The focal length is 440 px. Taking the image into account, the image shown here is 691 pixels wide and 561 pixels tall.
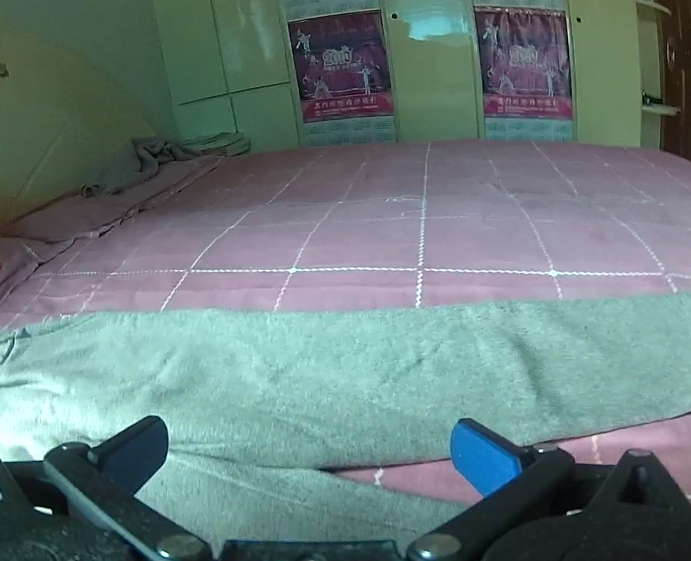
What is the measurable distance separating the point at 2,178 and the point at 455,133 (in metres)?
1.623

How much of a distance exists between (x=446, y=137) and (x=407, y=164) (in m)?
0.820

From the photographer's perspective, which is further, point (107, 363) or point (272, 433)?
point (107, 363)

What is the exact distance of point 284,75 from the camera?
5.513ft

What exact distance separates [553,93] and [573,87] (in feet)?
0.328

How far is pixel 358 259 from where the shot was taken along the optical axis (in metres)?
0.570

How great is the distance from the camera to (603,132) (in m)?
1.548

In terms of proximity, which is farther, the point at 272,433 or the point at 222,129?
the point at 222,129

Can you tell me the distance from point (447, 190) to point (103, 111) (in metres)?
1.256

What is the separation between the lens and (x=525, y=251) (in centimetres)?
54.1

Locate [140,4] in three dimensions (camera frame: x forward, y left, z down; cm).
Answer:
(145.4, 84.1, -121.6)

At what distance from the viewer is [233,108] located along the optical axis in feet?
5.815

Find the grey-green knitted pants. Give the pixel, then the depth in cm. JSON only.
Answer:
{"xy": [323, 372], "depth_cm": 34.1}

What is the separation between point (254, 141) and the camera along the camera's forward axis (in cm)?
183.3

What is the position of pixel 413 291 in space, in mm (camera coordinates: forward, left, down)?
(478, -75, 12)

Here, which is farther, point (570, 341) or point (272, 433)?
point (570, 341)

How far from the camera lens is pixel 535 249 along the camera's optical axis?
541 millimetres

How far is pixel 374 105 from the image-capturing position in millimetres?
1696
